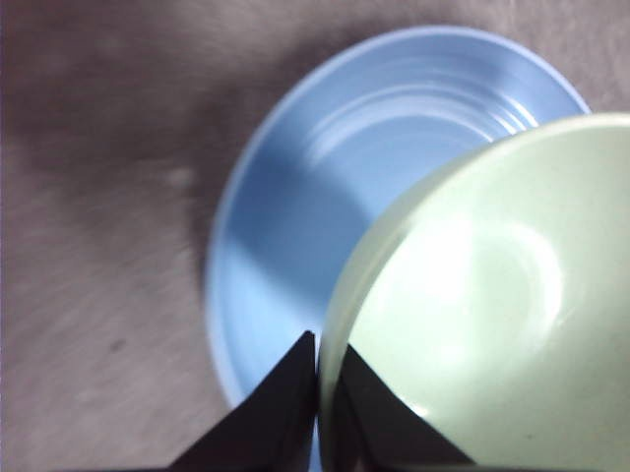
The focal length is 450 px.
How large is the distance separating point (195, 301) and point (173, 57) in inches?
3.87

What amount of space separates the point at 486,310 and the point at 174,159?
0.14m

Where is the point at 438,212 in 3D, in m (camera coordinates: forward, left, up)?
(0.153, -0.040, 0.008)

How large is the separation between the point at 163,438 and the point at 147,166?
11.3 centimetres

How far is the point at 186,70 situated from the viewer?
0.584 ft

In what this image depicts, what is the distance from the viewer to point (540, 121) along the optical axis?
0.692 ft

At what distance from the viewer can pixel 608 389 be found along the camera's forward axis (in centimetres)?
16.6

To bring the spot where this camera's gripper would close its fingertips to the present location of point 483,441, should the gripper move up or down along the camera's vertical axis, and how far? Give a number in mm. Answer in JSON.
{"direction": "down", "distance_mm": 45}

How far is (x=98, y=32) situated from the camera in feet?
0.55

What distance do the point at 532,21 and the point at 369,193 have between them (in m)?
0.13

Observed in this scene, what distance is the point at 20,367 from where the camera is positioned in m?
0.17

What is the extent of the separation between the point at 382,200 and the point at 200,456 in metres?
0.15

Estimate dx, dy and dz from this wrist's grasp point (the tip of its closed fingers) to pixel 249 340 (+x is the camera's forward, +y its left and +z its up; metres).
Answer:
(0.060, 0.031, -0.013)

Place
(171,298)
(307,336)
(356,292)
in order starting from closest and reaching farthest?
(356,292)
(307,336)
(171,298)

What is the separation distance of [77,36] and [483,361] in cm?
19.6

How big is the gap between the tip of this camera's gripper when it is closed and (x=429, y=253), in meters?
0.06

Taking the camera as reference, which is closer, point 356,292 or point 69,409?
point 356,292

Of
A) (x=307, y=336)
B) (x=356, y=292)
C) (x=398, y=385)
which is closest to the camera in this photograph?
(x=356, y=292)

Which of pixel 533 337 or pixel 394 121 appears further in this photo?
pixel 394 121

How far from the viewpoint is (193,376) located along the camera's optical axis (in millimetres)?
189

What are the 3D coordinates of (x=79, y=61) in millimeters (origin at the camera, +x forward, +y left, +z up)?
(166, 90, 65)

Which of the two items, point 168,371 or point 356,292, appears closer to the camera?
point 356,292

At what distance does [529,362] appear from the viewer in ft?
0.58

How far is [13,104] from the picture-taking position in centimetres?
16.1

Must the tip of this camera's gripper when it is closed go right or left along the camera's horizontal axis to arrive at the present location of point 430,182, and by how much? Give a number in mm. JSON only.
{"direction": "right", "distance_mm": 26}

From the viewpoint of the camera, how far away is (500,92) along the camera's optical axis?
20.4 cm

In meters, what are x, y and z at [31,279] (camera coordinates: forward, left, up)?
(0.167, 0.108, -0.016)
